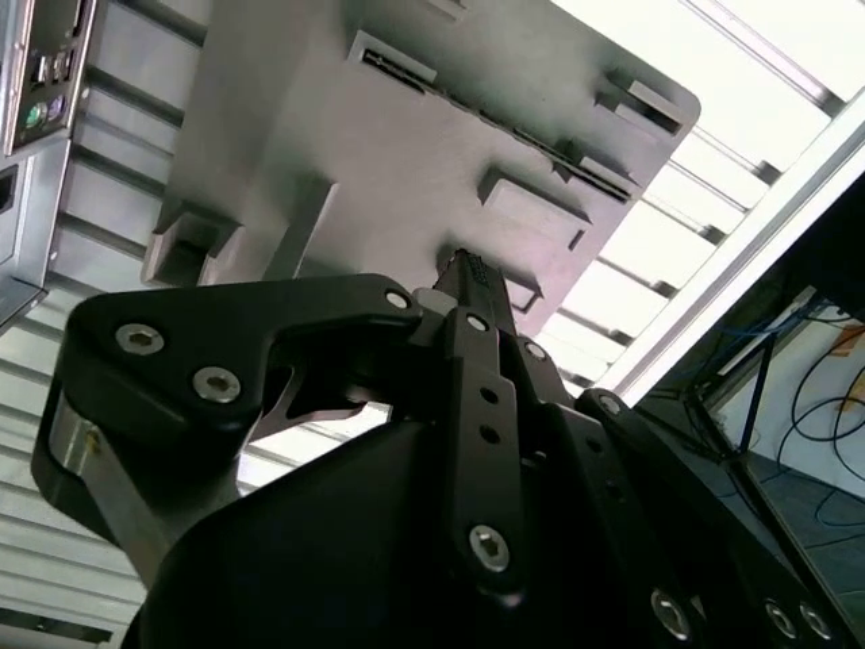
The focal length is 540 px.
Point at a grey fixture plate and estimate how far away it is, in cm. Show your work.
Position in the image: (349, 168)
Edges: (188, 108), (646, 185)
Size in pixels = √((646 − 188)² + (185 − 108)²) = 464 px
Real size ≈ 22.6 cm
Depth = focal length × real size / size in pixels = 540 × 22.6 / 464 = 26.3 cm
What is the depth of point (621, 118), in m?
0.253
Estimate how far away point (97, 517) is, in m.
0.083
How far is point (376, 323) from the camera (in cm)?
10.9
